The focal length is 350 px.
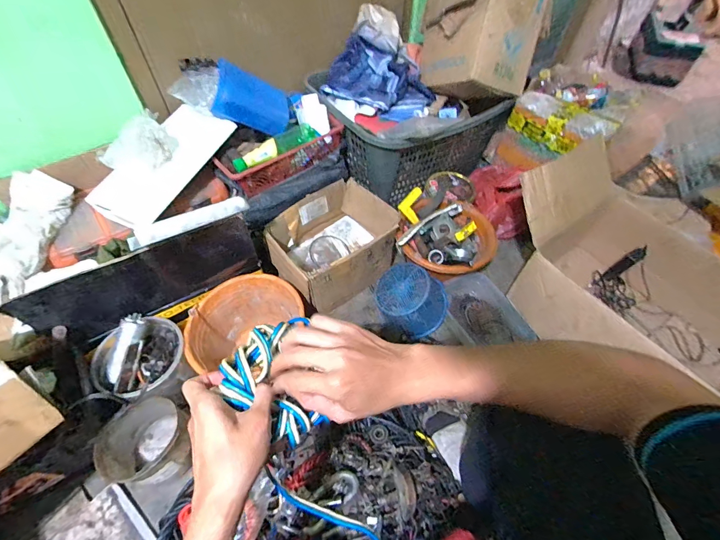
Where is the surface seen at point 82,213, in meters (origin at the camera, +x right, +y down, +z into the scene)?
(-0.616, -0.125, 0.779)

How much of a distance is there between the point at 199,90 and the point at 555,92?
99.0 cm

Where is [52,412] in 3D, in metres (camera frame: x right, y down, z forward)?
(-0.463, 0.216, 0.528)

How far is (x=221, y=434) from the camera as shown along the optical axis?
0.304 metres

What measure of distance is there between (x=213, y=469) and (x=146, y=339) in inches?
21.34

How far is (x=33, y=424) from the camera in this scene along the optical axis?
0.510 metres

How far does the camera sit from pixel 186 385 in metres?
0.347

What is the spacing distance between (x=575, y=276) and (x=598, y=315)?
377mm

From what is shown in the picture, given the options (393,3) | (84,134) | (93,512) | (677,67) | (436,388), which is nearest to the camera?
(436,388)

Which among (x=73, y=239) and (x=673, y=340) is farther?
(x=673, y=340)

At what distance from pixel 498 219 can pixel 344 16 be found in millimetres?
741

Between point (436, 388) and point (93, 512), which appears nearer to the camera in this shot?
point (436, 388)

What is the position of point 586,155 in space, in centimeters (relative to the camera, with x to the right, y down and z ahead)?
(53.7, -27.2, 83.2)

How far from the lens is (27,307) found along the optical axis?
1.978 ft

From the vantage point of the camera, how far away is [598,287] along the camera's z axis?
980 mm

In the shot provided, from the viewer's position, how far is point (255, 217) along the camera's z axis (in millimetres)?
892

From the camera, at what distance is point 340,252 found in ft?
3.318

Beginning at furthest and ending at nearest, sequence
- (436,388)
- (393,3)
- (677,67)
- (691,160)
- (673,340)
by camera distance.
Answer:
(677,67) > (691,160) > (393,3) > (673,340) > (436,388)

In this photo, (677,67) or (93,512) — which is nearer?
(93,512)

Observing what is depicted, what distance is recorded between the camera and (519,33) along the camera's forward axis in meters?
0.895

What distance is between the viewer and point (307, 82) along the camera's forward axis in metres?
0.984

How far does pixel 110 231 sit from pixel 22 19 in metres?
0.416

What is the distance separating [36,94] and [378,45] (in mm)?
842
